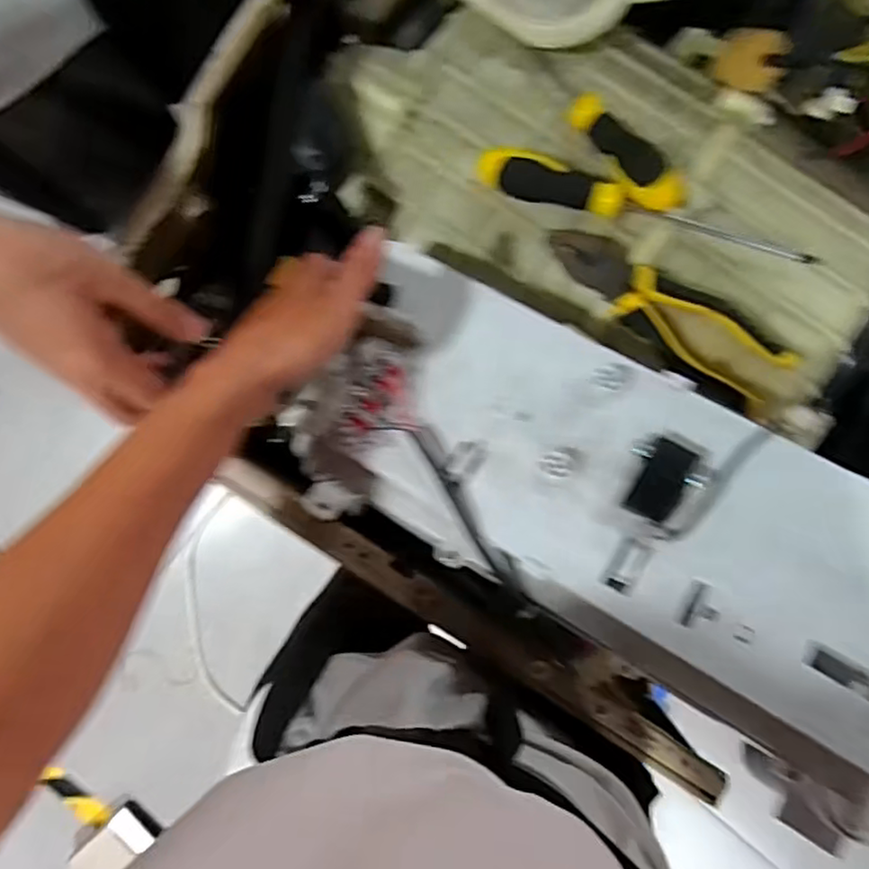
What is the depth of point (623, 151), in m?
0.46
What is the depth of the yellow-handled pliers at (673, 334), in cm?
46.4
